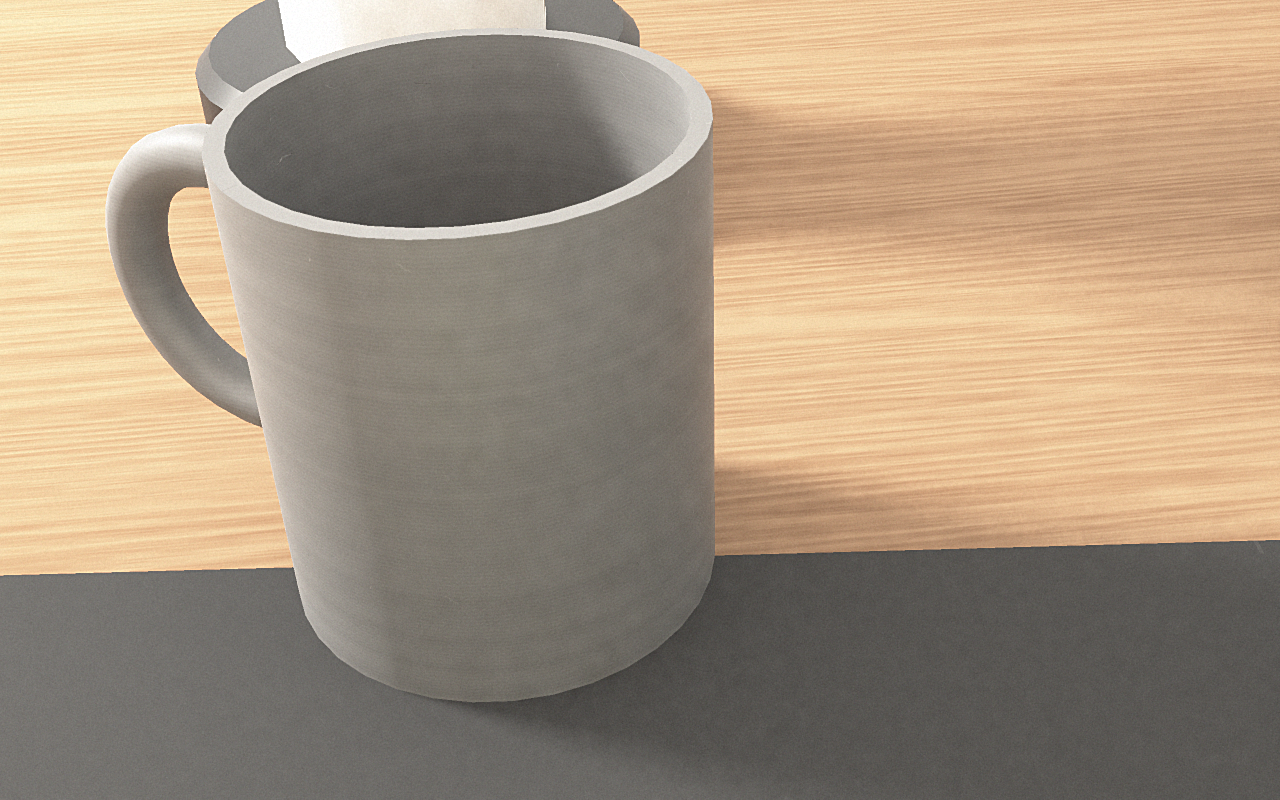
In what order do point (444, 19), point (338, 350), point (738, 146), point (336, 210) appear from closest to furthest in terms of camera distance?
point (338, 350), point (336, 210), point (444, 19), point (738, 146)

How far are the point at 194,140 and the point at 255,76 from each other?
0.412ft

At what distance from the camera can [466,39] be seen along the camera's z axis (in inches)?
9.10

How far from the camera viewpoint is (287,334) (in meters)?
0.192

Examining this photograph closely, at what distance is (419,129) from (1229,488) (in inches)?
6.12

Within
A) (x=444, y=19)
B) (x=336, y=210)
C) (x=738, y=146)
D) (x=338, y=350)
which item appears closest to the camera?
(x=338, y=350)

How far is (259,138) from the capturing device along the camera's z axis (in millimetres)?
215

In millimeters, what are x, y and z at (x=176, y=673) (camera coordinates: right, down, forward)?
(-73, 43, 228)

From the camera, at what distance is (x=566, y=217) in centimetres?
17.8

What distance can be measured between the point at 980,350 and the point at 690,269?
11.8 centimetres

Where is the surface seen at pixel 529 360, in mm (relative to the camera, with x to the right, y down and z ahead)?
(-14, -5, 187)

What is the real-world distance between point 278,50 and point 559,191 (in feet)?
0.471

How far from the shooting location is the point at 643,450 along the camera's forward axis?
0.674 ft

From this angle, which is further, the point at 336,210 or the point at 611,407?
the point at 336,210

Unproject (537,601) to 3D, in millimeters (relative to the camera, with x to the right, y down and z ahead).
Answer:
(-15, 29, 210)

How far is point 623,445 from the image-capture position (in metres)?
0.202

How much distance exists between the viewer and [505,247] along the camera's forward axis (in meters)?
0.177

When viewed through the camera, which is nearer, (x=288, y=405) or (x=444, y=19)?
(x=288, y=405)

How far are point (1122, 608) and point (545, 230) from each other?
0.118 m

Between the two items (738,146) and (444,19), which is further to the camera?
(738,146)

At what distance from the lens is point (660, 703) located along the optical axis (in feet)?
0.718

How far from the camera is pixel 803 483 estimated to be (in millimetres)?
265

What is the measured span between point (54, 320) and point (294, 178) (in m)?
0.123
